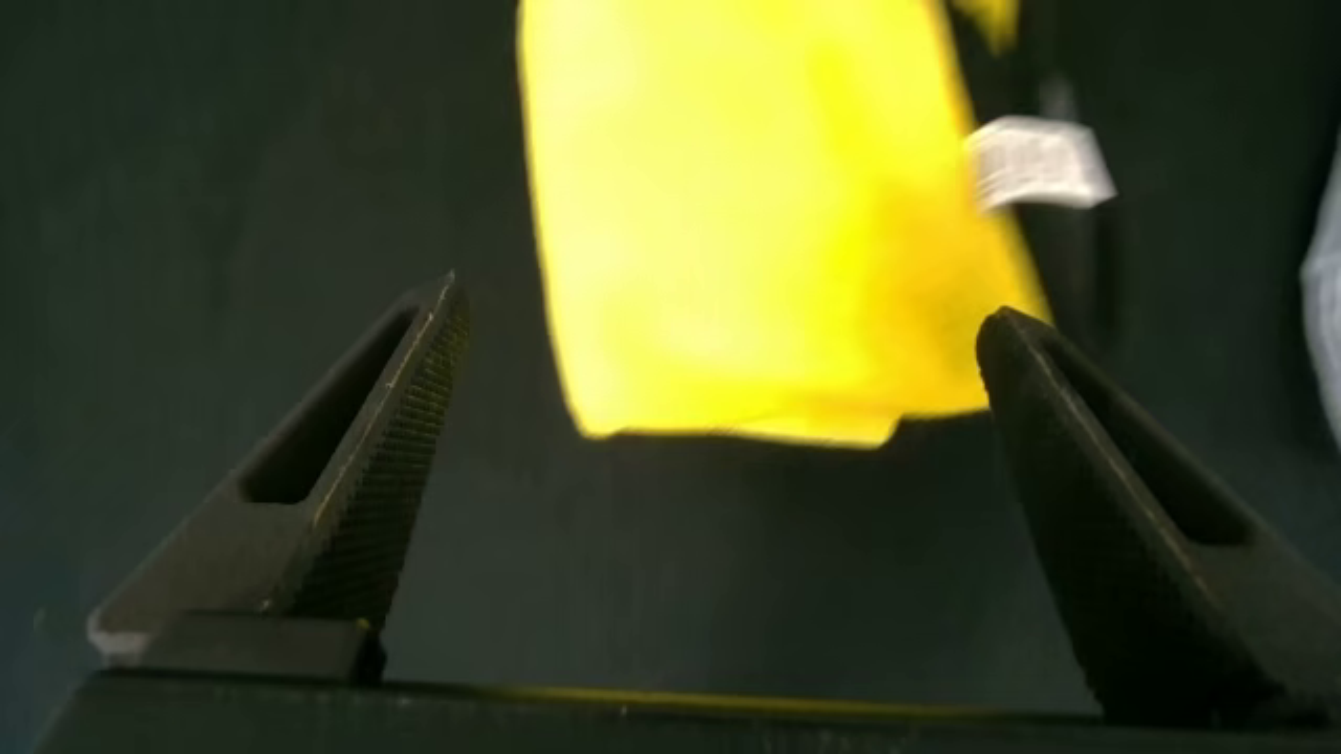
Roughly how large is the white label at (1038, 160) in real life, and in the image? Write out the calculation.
Real size ≈ 4.2 cm
Edges: (975, 162), (1101, 160)
Size in pixels = √((1101 - 975)² + (162 - 160)²) = 126 px
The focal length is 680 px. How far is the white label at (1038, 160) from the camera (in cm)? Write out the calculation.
Distance = focal length × real size / size in pixels = 680 × 4.2 / 126 = 22.7 cm
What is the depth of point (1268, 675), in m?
0.06
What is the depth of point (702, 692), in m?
0.29
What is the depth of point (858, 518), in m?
0.27
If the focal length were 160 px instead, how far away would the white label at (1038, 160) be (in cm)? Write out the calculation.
Distance = focal length × real size / size in pixels = 160 × 4.2 / 126 = 5.3 cm
